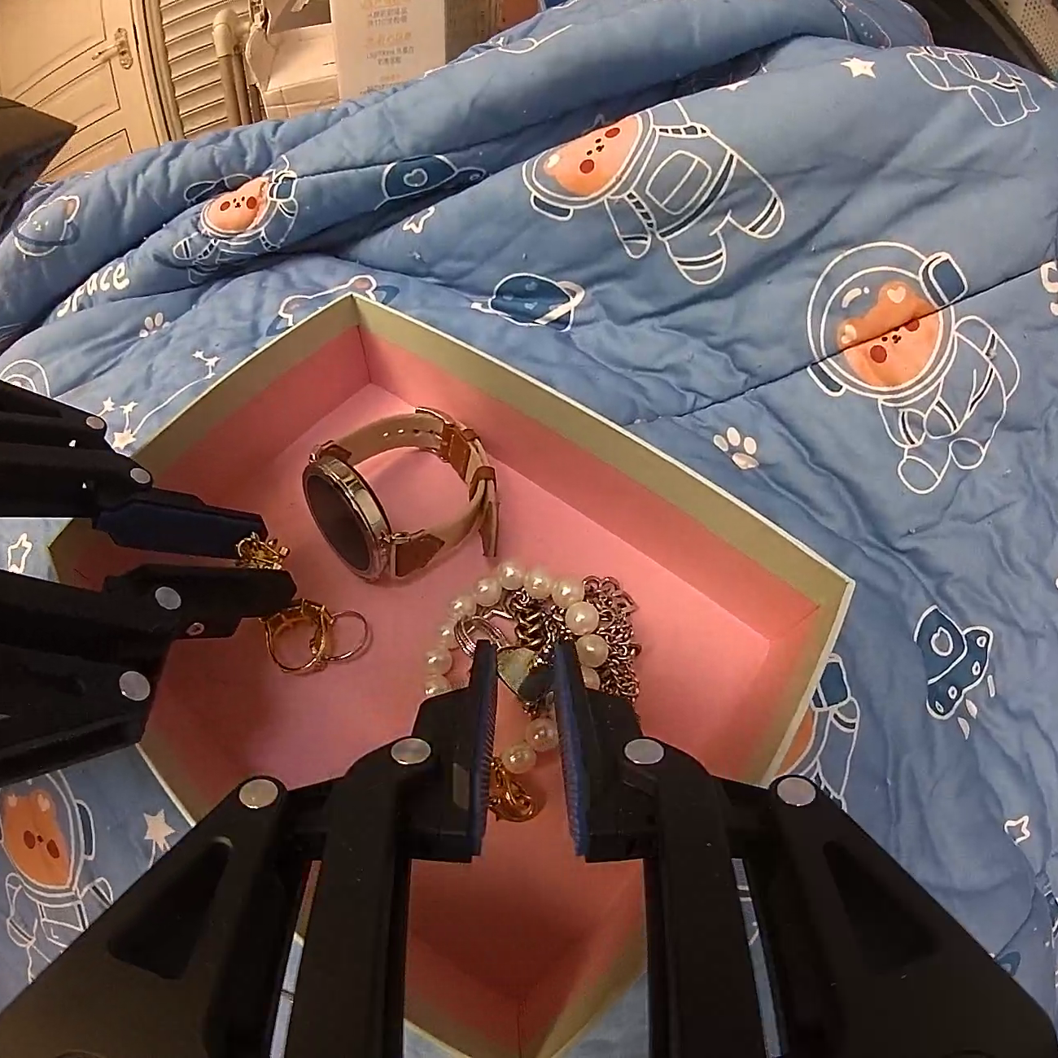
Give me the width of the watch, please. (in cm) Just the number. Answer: 6.2
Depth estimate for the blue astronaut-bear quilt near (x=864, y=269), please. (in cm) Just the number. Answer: 14.2
